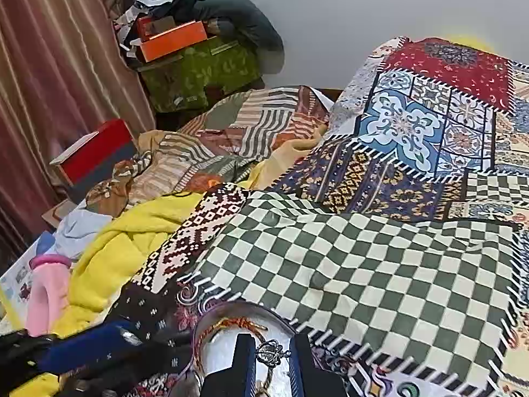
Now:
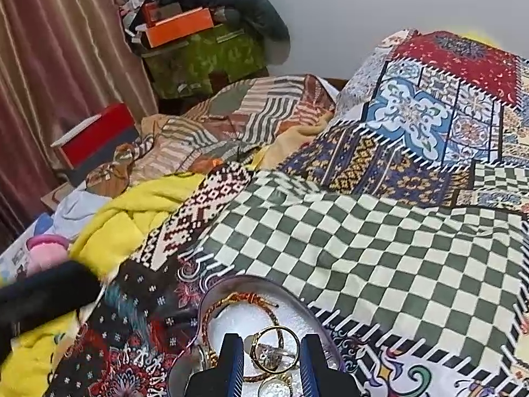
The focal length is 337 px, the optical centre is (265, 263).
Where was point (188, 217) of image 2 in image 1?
[186, 240]
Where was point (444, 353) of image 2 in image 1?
[432, 370]
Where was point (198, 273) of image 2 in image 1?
[196, 297]
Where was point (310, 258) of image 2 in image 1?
[303, 279]
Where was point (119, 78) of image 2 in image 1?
[116, 94]
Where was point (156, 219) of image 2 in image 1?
[156, 240]
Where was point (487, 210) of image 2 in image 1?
[478, 222]
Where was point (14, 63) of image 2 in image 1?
[11, 81]
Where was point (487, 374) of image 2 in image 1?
[474, 389]
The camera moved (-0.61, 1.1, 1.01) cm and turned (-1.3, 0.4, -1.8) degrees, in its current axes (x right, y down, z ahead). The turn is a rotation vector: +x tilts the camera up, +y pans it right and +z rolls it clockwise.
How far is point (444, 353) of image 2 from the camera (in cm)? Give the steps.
In image 1: (432, 370)
Lens distortion: too large to triangulate
Depth ≈ 16.4 cm
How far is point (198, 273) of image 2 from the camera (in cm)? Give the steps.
In image 1: (196, 297)
Lens distortion: small
With the camera's turn undone = (196, 297) rotated by (1.3, -0.4, 1.8) degrees = (193, 287)
Shift in y = 287 − 273 = 14 px
Pixels from centre = 287 − 263 = 24 px
Depth = (focal length × move down − pixels from centre × move ahead) ÷ shift = (337 × 1.1 − 24 × 1.01) ÷ 14 = (370.7 − 24.24) ÷ 14 = 346.46 ÷ 14 = 24.7 cm
